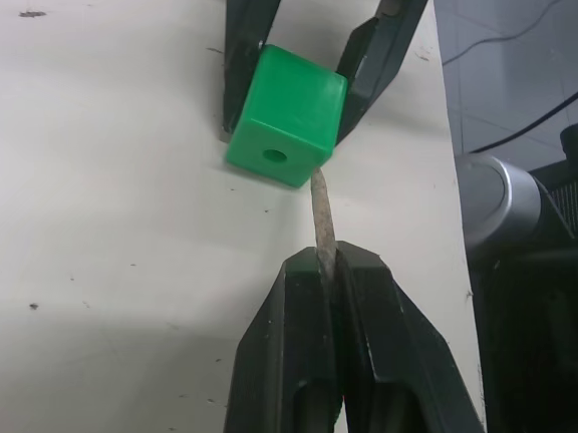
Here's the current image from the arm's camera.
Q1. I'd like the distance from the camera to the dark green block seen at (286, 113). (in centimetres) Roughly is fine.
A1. about 11cm

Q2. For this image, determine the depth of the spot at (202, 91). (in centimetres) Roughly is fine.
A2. about 14cm

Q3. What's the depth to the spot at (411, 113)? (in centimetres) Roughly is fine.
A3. about 17cm

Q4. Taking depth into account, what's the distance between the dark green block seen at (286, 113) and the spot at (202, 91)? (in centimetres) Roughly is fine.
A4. about 4cm

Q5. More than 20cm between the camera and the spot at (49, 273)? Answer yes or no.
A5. no

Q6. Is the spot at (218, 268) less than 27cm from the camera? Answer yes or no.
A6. yes

